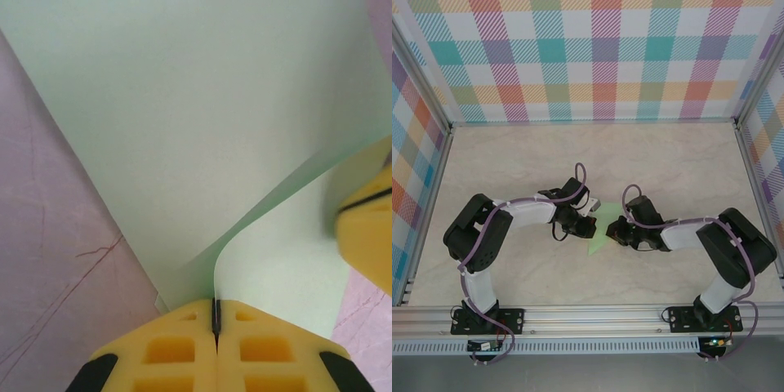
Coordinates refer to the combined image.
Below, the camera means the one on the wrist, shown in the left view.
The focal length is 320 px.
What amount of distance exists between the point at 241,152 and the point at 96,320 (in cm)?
5.8

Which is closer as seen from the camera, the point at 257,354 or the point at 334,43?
the point at 257,354

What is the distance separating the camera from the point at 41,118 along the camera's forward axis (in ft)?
0.227

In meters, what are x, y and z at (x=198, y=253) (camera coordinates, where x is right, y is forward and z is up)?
(0.001, 0.089, -0.016)

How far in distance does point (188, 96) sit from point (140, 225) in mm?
34

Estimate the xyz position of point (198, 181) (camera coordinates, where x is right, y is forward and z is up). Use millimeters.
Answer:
(1, 85, 4)

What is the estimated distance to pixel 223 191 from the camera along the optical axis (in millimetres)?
89

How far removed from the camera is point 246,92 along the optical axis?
8.7 cm

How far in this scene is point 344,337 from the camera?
0.398ft

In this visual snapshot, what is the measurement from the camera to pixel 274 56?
0.290 feet

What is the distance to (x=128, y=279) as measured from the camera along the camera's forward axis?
0.083 meters

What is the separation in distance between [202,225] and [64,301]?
0.126 feet

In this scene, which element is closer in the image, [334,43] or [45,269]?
[45,269]

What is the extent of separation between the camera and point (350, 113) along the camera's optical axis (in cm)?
10.3

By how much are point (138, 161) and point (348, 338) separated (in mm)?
107

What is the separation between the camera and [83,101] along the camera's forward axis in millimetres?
72

